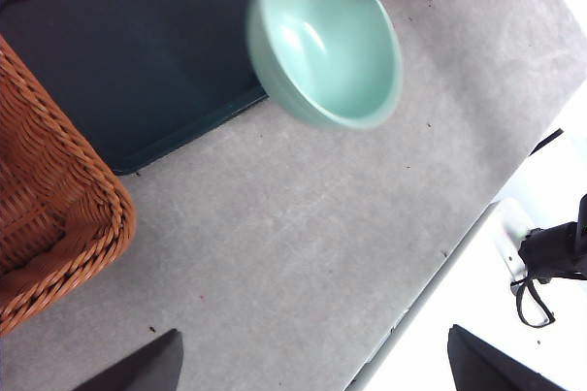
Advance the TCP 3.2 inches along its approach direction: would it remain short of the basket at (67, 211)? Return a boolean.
true
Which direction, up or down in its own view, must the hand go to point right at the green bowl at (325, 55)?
up
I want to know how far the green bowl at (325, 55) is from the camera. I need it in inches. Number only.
17.9
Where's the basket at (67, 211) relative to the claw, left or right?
left
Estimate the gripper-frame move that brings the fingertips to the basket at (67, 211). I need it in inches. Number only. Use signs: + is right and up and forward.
-6.7, -0.8, 7.2
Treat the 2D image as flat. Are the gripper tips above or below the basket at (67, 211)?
below
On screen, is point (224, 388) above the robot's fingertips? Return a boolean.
false
